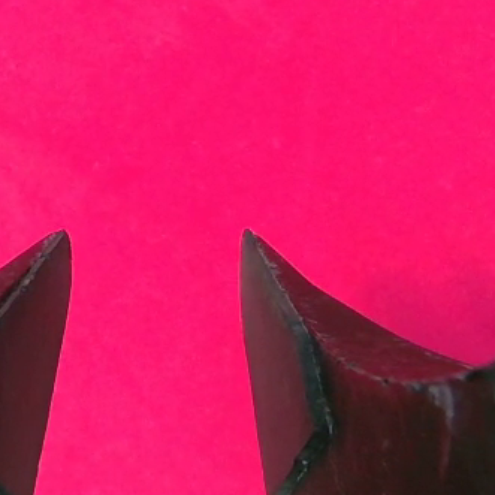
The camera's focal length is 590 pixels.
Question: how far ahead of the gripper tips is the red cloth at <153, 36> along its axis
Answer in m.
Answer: 0.141 meters along the approach axis.

